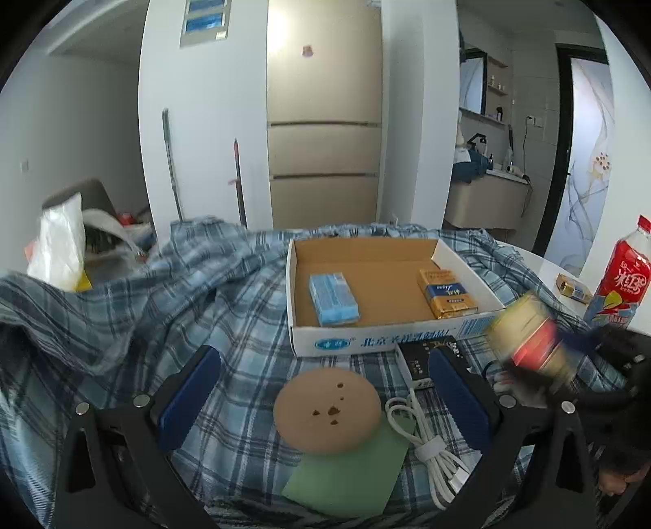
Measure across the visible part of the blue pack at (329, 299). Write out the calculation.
True size ≈ 4.5 cm
Opposite edges: (312, 304), (352, 293)
Size in the image = sqrt((352 - 312)^2 + (304 - 293)^2) = 41 px
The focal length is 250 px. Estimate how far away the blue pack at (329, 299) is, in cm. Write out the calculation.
Depth = focal length * true size / size in the image = 250 * 4.5 / 41 = 27.4 cm
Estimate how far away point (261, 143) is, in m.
1.374
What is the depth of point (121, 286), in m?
0.230
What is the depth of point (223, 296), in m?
0.282
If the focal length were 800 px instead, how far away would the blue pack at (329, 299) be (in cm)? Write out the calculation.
Depth = focal length * true size / size in the image = 800 * 4.5 / 41 = 87.8 cm
